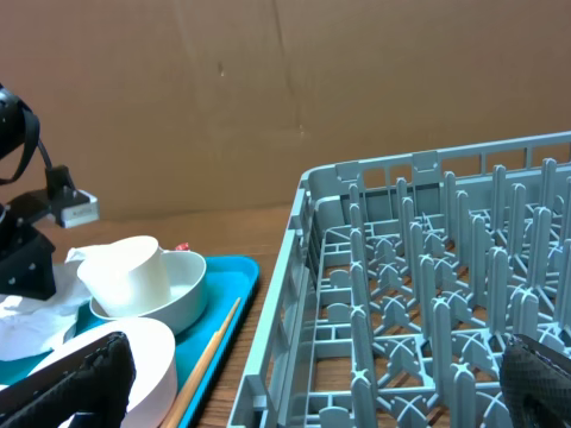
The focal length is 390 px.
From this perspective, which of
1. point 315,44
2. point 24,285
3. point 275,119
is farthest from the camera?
point 275,119

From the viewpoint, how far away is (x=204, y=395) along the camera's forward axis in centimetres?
31.6

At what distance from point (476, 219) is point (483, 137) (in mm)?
239

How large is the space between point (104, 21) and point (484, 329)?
2.093 ft

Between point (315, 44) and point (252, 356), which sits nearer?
point (252, 356)

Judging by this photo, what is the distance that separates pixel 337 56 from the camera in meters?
0.53

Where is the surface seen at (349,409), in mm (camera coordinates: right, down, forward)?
(46, 142, 276)

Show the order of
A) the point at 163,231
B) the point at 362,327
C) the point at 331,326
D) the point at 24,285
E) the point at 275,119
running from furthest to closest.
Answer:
the point at 163,231 → the point at 275,119 → the point at 24,285 → the point at 331,326 → the point at 362,327

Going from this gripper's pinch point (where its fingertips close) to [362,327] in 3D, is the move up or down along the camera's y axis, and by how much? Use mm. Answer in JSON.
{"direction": "down", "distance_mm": 44}

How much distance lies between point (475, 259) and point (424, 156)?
14.6 cm

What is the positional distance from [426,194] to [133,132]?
1.589 feet

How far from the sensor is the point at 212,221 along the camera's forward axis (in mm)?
663

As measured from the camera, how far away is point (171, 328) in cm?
39.3

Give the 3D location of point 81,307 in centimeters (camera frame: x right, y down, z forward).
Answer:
(-23.8, 10.9, 47.0)

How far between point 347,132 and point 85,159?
47.3cm

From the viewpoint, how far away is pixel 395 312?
35.0 centimetres

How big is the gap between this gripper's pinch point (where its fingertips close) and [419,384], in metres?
0.24

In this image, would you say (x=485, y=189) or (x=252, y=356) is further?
(x=485, y=189)

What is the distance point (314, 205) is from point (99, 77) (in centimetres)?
42.1

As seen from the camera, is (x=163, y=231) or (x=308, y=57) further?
(x=163, y=231)

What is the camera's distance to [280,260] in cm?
29.6

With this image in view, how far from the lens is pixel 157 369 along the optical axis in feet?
1.07

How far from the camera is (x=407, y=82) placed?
1.724 feet

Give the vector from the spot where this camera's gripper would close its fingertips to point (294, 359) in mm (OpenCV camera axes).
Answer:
(-1, 67, 174)

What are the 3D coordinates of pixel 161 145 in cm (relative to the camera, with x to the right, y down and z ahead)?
(-20.7, -11.5, 66.5)

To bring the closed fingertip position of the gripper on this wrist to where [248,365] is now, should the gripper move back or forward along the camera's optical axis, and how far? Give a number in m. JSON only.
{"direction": "forward", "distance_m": 0.122}

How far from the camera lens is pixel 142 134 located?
0.66 meters
